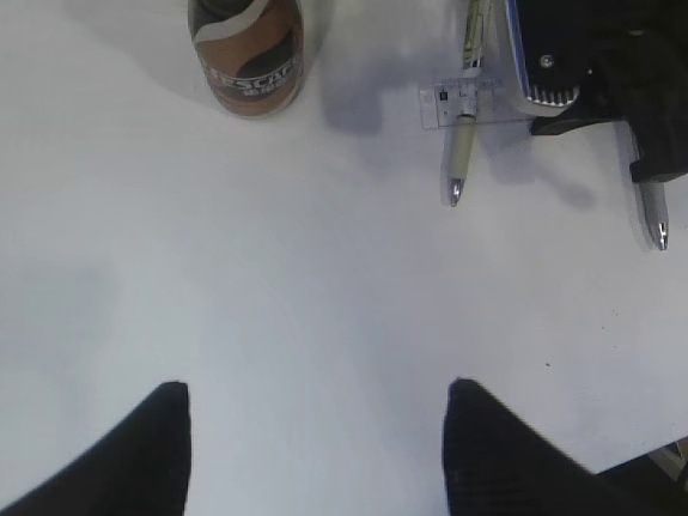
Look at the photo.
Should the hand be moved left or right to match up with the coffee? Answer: left
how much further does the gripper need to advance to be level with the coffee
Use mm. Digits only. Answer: 192
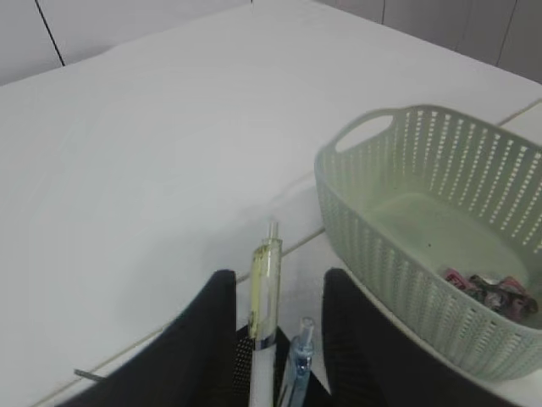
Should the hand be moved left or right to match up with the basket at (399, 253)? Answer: right
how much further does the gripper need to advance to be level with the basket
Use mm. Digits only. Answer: 131
